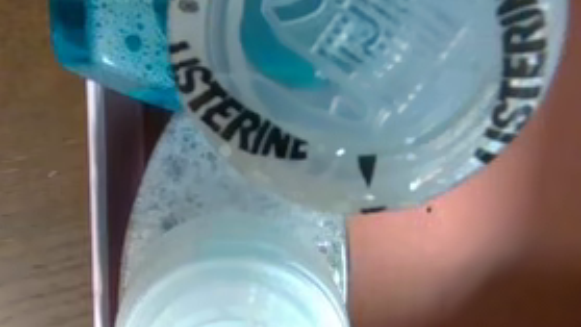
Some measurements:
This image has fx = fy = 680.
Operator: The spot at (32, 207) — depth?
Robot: 23.5 centimeters
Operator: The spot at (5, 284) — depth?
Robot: 24.2 centimeters
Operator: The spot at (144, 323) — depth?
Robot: 10.2 centimeters
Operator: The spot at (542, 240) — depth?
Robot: 25.4 centimeters
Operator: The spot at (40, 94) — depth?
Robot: 22.5 centimeters
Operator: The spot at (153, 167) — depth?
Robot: 12.8 centimeters
